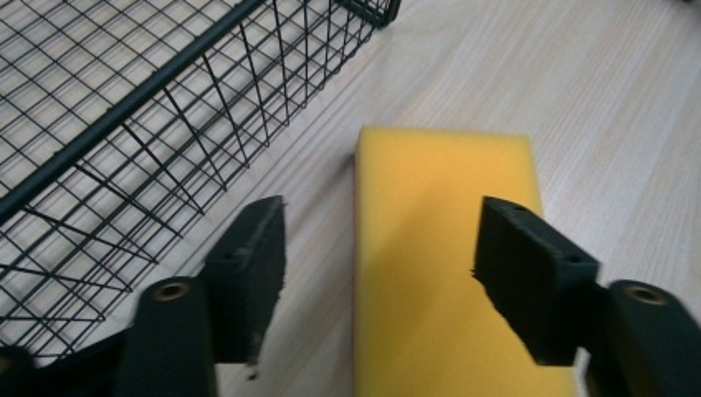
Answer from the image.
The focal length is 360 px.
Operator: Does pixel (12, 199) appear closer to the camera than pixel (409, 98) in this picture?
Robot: Yes.
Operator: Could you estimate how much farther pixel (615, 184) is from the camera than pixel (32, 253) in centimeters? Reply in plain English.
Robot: It's 3.7cm farther away.
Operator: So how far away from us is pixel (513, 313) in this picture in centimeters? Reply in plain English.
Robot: About 7.8cm from the camera.
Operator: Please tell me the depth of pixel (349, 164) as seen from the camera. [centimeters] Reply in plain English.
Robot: The camera is 16.6cm from pixel (349, 164).
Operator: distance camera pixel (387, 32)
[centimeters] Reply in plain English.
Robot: 19.3cm from the camera.
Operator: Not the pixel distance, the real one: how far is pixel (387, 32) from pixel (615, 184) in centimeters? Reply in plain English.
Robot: Close to 14.0cm.
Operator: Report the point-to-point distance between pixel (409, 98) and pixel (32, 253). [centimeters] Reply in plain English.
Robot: It's about 17.5cm.
